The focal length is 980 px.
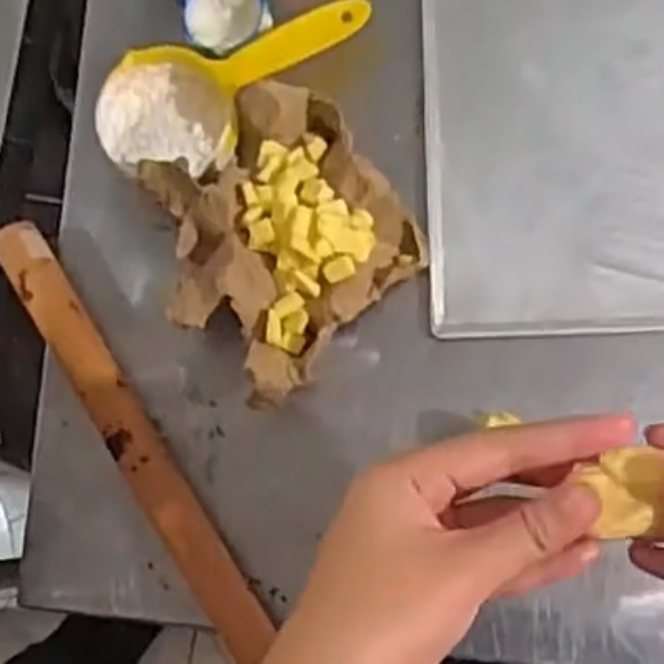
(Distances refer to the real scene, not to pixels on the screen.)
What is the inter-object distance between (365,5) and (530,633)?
0.36m

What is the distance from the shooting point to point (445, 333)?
557 mm

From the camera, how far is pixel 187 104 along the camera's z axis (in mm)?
574

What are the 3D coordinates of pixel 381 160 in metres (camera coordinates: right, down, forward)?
(0.029, -0.095, 0.573)

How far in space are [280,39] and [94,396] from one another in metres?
0.22

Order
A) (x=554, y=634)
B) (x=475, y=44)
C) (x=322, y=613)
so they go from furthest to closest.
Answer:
(x=475, y=44)
(x=554, y=634)
(x=322, y=613)

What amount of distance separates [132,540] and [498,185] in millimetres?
292

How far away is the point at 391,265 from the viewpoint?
1.816 feet

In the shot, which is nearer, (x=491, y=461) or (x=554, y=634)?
(x=491, y=461)

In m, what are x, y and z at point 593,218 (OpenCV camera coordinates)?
(0.147, -0.062, 0.560)

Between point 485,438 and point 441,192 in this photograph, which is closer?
point 485,438

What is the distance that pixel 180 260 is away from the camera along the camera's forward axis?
1.859 feet

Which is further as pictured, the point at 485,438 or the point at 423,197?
the point at 423,197

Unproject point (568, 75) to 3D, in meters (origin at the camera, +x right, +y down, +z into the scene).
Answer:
(0.133, -0.141, 0.572)

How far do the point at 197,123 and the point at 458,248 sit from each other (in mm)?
161

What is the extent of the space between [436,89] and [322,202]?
0.10 meters

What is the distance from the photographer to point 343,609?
30.9 cm

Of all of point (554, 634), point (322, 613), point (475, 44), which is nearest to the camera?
point (322, 613)

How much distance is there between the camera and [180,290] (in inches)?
21.44

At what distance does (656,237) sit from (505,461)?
272 mm

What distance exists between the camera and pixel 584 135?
1.860ft

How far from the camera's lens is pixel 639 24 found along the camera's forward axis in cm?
57.2

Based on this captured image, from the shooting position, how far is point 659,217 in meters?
0.56
